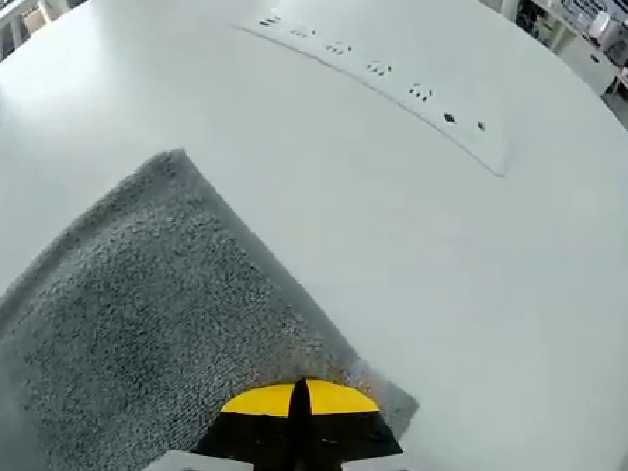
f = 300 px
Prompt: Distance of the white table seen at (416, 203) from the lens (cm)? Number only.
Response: 17.2

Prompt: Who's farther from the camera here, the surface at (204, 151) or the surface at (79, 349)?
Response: surface at (204, 151)

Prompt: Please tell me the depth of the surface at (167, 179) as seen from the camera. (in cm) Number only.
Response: 13.7

